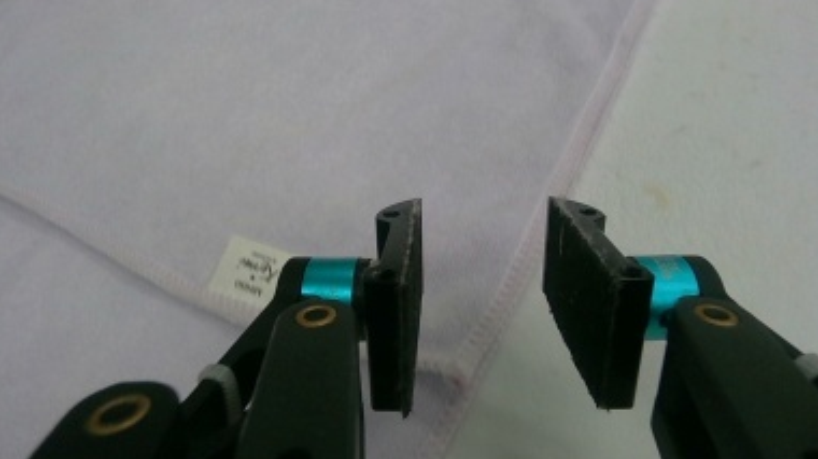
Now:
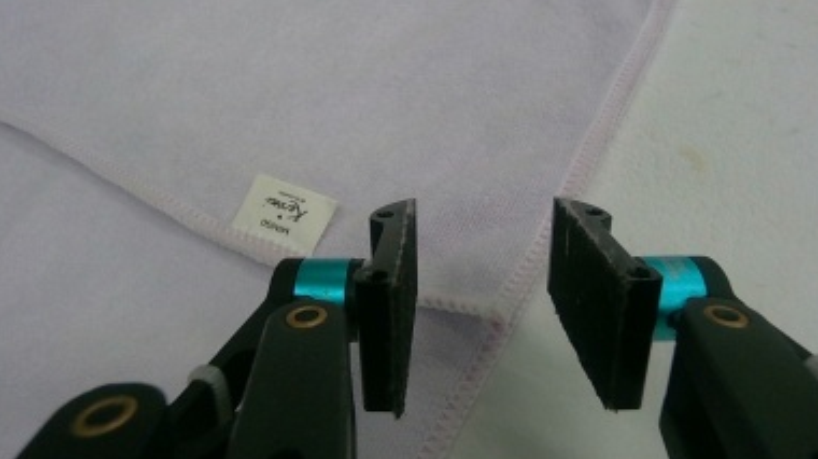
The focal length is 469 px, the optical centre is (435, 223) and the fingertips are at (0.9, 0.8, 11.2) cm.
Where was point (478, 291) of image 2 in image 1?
[442, 346]
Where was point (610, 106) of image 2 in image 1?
[574, 148]
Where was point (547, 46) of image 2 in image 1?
[512, 91]
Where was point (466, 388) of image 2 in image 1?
[433, 444]
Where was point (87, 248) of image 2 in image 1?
[72, 316]
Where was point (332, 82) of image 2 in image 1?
[305, 138]
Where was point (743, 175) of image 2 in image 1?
[707, 211]
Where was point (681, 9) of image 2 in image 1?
[645, 44]
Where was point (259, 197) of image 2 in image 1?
[233, 258]
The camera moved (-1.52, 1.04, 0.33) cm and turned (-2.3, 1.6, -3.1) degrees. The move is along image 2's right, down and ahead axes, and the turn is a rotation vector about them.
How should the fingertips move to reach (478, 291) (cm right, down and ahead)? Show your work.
In image 1: (442, 346)
Lens distortion: small
Corrected for the turn = (442, 346) rotated by (2.3, -1.6, 3.1) degrees = (423, 326)
Parallax in x = 423 - 478 = -55 px
Pixels from centre = 423 - 435 = -12 px
Depth = (focal length * move right - pixels from centre * move ahead) / parallax = (469 * (-1.52) - (-12) * 0.33) / (-55) = (-712.88 - (-3.96)) / (-55) = -708.92 / (-55) = 12.9 cm
Right of the camera = (x - centre x) * depth / focal length = (478 - 435) * 12.9 / 469 = 1.2 cm
Down from the camera = (y - centre y) * depth / focal length = (291 - 223) * 12.9 / 469 = 1.9 cm
From the fingertips = (right, down, depth) - fingertips = (1.2, 1.9, 12.9) - (0.9, 0.8, 11.2) = (0.3, 1.1, 1.7) cm
Between the fingers? maybe
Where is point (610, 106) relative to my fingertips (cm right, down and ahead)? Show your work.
In image 1: (574, 148)
Lens distortion: small
Corrected for the turn = (574, 148) rotated by (2.3, -1.6, 3.1) degrees = (565, 137)
Parallax in x = 565 - 610 = -45 px
Pixels from centre = 565 - 435 = 130 px
Depth = (focal length * move right - pixels from centre * move ahead) / parallax = (469 * (-1.52) - 130 * 0.33) / (-45) = (-712.88 - 42.9) / (-45) = -755.78 / (-45) = 16.8 cm
Right of the camera = (x - centre x) * depth / focal length = (610 - 435) * 16.8 / 469 = 6.3 cm
Down from the camera = (y - centre y) * depth / focal length = (106 - 223) * 16.8 / 469 = -4.2 cm
From the fingertips = (right, down, depth) - fingertips = (6.3, -4.2, 16.8) - (0.9, 0.8, 11.2) = (5.4, -5.0, 5.6) cm
Between the fingers? no
